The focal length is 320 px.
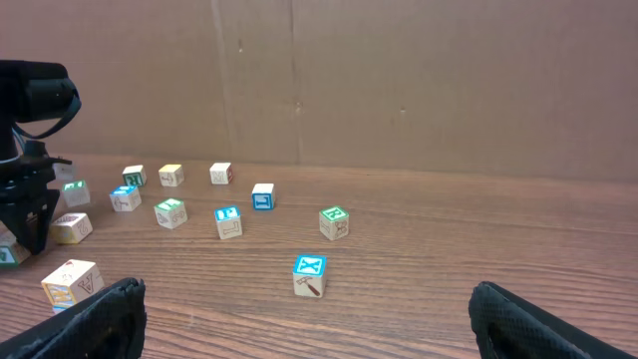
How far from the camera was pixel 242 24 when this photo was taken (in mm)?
559

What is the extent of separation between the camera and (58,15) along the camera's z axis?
0.632 meters

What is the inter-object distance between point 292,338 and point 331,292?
2.60 inches

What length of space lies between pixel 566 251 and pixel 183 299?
0.447 metres

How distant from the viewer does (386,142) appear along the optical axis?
601 mm

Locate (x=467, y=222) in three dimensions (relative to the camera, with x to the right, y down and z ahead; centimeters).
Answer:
(21.1, 6.3, 45.1)

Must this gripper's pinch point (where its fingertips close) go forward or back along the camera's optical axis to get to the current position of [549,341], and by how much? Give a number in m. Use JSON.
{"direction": "back", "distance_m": 0.027}

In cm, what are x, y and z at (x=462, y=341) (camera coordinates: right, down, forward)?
(12.9, 14.4, 28.3)

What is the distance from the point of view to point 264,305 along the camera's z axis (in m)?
0.327

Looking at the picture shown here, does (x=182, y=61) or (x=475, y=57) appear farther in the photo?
(x=182, y=61)

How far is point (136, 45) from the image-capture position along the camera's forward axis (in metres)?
0.620

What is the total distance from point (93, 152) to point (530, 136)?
3.020 ft

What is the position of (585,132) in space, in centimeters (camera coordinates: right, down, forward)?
(44.3, -7.5, 52.7)

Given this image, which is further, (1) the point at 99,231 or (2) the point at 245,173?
(2) the point at 245,173

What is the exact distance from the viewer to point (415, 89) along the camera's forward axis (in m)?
0.550

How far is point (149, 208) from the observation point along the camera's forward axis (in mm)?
511

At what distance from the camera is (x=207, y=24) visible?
57.2cm

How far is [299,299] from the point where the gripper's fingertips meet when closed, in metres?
0.255

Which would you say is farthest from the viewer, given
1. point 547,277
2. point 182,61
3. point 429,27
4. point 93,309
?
point 182,61

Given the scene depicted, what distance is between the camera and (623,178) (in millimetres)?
547

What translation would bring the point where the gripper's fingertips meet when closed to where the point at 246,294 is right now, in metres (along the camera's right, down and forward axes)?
(-0.073, 0.088, 0.246)

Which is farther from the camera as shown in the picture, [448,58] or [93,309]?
[448,58]

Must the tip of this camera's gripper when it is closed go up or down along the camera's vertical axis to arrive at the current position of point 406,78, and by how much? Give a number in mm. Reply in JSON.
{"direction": "up", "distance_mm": 203}

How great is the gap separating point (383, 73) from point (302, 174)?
9.03 inches

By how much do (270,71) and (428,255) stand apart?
1.344ft

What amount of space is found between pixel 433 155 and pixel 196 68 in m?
0.472

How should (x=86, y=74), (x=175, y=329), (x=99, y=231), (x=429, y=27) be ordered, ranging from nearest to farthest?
(x=175, y=329) → (x=99, y=231) → (x=429, y=27) → (x=86, y=74)
